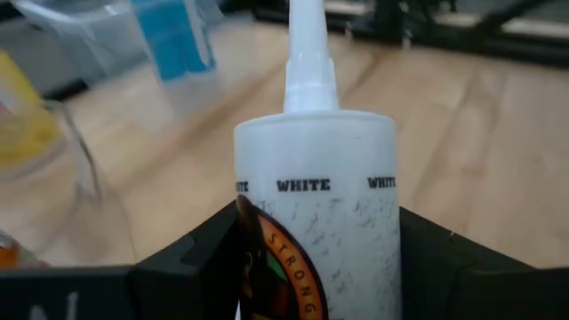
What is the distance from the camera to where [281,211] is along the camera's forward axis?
0.068m

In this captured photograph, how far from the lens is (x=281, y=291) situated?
0.224 feet

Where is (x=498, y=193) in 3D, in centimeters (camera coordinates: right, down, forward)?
(20.0, 2.9, 27.0)

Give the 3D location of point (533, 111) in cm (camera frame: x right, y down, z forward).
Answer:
(30.8, -6.4, 35.5)

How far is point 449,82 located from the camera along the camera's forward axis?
0.416 metres

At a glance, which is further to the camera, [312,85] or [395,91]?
[395,91]

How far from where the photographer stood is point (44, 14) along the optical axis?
26.8 centimetres

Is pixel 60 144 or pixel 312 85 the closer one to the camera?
pixel 312 85

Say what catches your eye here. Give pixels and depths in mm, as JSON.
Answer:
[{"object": "white nozzle", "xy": [307, 44], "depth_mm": 84}]

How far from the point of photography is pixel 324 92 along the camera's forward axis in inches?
3.16

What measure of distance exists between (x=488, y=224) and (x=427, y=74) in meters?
0.270

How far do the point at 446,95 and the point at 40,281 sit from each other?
1.473 feet

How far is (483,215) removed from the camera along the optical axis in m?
0.254

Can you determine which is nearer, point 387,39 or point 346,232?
point 346,232

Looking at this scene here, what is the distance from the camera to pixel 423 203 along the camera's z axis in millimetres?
268

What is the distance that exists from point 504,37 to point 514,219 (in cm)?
36.1

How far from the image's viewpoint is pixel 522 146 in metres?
0.313
